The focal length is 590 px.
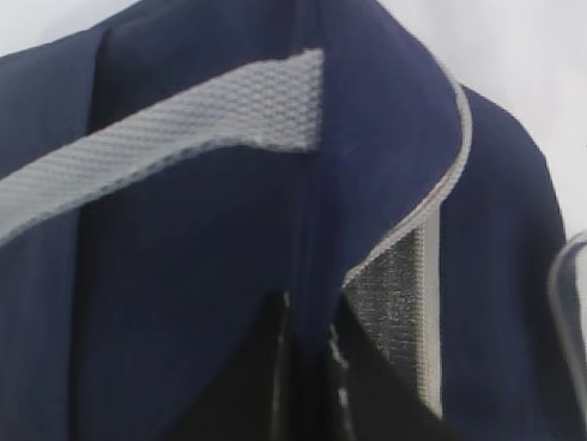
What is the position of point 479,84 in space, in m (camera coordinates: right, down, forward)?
(0.160, -0.117, 0.500)

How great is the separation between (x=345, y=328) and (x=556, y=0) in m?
0.597

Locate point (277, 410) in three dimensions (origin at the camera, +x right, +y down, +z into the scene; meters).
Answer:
(-0.002, 0.025, 0.079)

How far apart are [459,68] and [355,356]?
1.465ft

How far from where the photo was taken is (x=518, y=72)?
53.0 cm

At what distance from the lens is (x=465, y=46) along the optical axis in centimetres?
50.2

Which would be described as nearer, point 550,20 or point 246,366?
point 246,366

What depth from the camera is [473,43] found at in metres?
0.508

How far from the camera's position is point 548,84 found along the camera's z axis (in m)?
0.549

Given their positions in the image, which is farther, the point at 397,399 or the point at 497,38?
the point at 497,38

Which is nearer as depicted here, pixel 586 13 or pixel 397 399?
pixel 397 399

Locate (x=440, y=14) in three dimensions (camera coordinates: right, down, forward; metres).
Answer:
(0.125, -0.175, 0.494)

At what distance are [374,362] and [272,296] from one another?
30 mm

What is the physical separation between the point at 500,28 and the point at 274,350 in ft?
1.693

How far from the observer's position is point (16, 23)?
30.9 cm

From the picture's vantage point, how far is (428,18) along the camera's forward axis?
486 millimetres

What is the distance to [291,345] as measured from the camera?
98 millimetres

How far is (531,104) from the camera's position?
530 millimetres

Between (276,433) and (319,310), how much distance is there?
1.32 inches

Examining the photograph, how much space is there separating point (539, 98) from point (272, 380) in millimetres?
525

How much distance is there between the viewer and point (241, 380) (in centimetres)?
8.5
